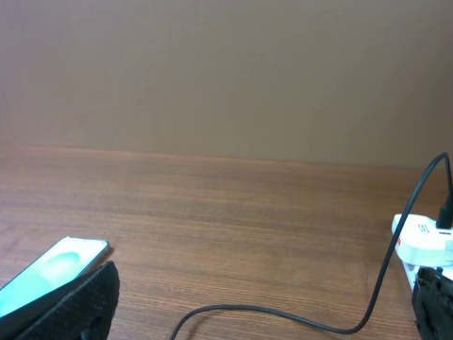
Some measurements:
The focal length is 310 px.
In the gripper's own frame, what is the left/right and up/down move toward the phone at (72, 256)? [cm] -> left by 23.4, down by 17.4
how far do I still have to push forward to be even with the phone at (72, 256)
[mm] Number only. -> 213
